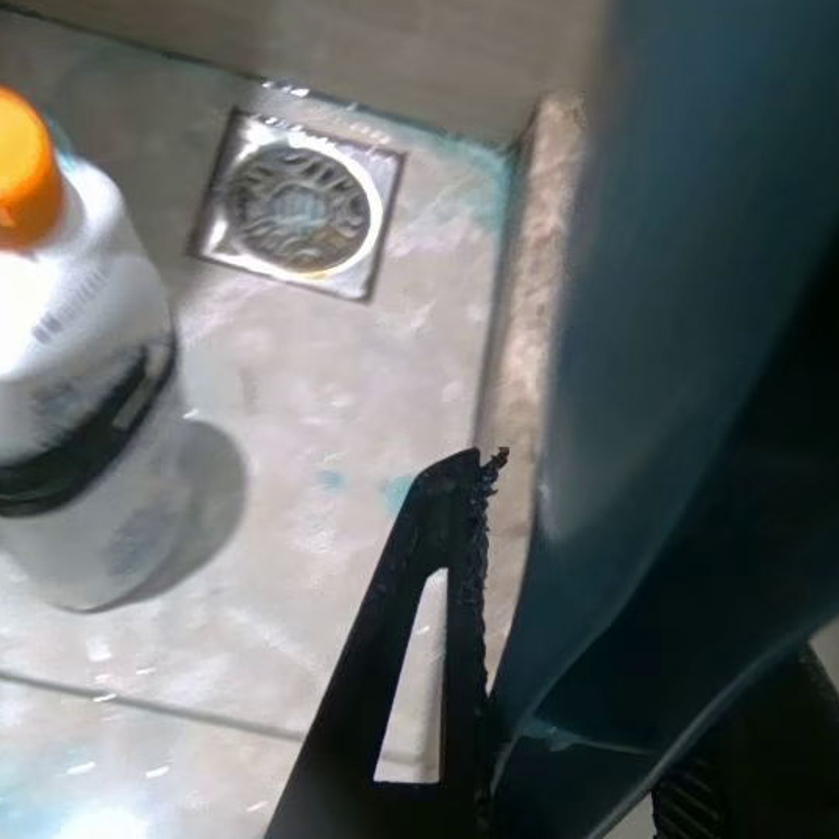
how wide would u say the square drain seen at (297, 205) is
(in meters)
roughly 0.101m
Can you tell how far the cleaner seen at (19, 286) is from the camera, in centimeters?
It's roughly 28.0cm from the lens.
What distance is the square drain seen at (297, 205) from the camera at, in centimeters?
The square drain seen at (297, 205) sits about 58.4cm away.
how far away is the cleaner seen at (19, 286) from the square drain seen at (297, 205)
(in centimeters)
I get 32.9cm.
